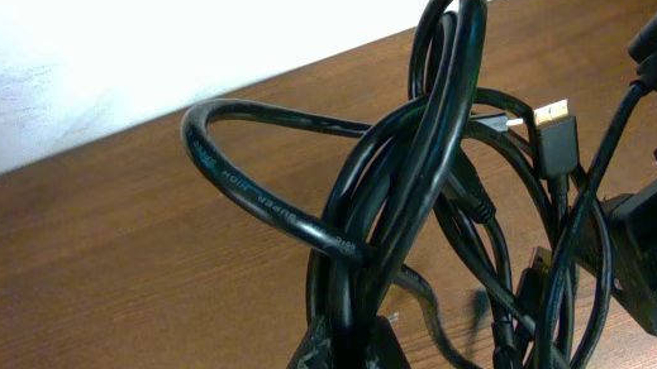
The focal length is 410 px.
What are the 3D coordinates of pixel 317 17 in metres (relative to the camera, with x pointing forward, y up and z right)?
(0.514, 0.207, -0.013)

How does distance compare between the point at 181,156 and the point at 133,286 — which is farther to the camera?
the point at 181,156

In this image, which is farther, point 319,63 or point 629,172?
point 319,63

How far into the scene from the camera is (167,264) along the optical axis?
51.0 cm

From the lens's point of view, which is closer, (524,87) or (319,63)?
(524,87)

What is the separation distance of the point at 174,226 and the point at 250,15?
0.891ft

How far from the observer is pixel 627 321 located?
40.8 cm

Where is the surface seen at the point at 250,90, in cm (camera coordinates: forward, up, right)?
(58.3, 13.1, -10.8)

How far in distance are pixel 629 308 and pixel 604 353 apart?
0.963 feet

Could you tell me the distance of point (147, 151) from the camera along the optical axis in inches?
22.53

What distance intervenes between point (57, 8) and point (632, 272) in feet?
1.648

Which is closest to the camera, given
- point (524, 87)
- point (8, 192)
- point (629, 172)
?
point (629, 172)

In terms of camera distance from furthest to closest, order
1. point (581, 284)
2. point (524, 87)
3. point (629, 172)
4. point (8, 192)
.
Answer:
point (8, 192)
point (524, 87)
point (629, 172)
point (581, 284)

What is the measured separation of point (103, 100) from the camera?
533 millimetres

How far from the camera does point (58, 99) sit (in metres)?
0.510

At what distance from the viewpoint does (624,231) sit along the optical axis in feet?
0.525

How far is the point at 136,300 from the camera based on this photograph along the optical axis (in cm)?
50.0

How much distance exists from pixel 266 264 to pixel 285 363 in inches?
4.42

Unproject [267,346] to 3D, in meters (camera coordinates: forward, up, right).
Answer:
(0.457, -0.181, -0.067)

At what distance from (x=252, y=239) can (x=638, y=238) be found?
0.412 metres

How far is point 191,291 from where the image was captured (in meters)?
0.494

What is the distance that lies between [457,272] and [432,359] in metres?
0.098

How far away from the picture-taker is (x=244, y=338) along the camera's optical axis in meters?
0.465
